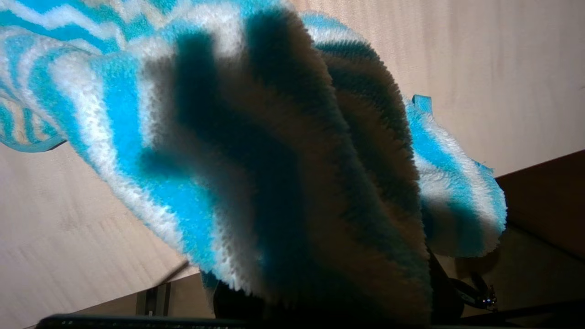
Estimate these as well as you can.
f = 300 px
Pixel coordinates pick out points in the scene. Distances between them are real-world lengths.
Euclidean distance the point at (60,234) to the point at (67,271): 3.2 cm
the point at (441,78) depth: 22.7 cm
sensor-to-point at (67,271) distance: 23.7 cm
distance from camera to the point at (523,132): 24.4 cm
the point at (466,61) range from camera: 22.6 cm
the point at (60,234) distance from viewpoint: 23.0 cm
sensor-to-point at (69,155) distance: 21.6 cm
